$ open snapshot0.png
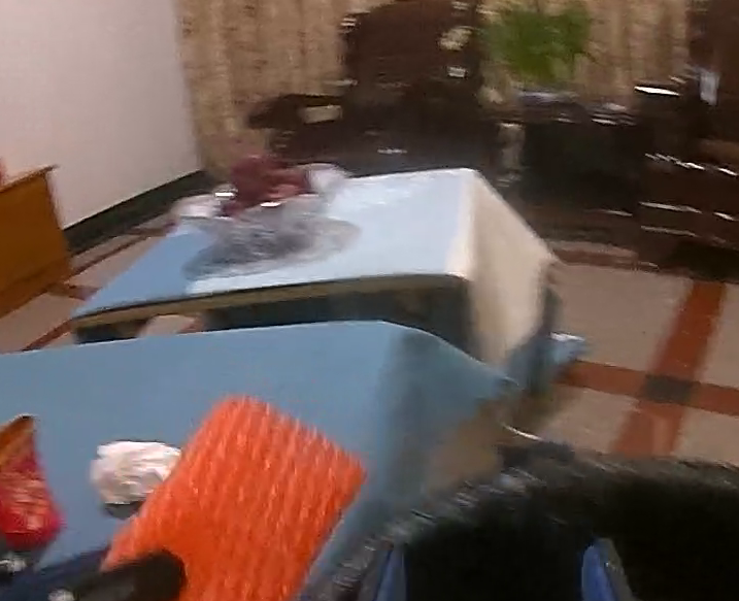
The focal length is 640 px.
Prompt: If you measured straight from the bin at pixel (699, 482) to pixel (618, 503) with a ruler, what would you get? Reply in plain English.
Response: About 4.7 cm, straight-line.

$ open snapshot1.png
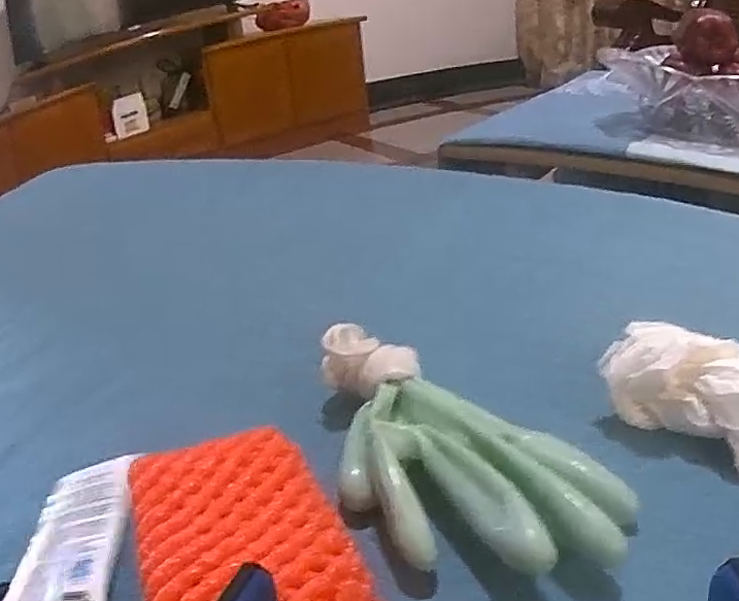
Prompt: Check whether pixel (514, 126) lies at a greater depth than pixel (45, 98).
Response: no

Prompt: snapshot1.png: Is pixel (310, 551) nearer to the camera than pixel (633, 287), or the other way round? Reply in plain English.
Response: Pixel (310, 551) is nearer the lens.

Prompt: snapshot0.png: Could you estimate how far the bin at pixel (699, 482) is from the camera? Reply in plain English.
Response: Around 29.9 cm.

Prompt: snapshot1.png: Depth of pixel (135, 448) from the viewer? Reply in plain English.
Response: Approximately 28.8 cm.

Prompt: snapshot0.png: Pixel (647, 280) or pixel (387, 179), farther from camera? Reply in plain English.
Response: Farther: pixel (647, 280)

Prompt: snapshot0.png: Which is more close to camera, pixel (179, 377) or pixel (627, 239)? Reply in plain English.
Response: Pixel (179, 377).

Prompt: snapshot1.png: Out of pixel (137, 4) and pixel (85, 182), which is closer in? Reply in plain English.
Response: That's pixel (85, 182).

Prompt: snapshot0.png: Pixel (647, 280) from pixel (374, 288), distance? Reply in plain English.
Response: Looks like 135.6 cm.

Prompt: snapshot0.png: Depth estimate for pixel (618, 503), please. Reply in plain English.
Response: It's roughly 31.5 cm from the lens.

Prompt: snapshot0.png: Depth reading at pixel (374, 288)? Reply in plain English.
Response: That's 76.3 cm.

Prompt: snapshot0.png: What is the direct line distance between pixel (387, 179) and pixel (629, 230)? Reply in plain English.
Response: Best guess: 119.6 cm.

